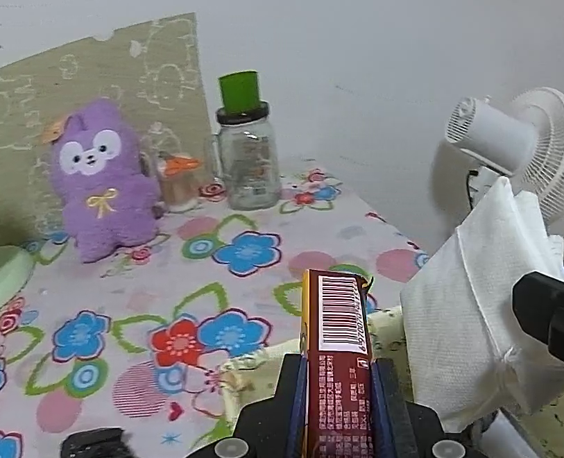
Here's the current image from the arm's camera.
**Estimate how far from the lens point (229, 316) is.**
That's 415 mm.

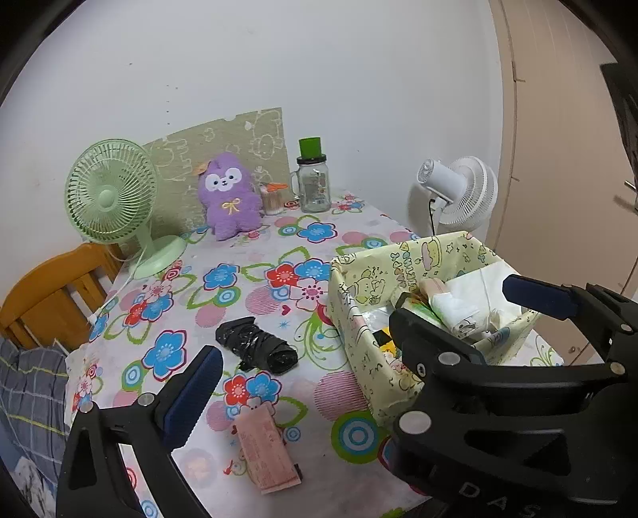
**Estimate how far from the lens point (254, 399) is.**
That's 238 mm.

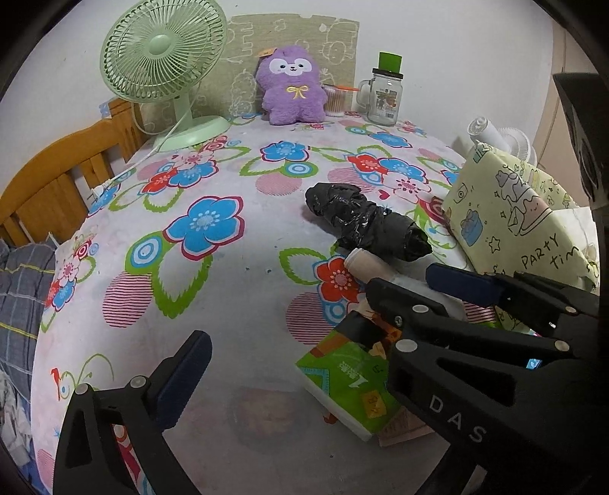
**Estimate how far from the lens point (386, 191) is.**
That's 254 mm.

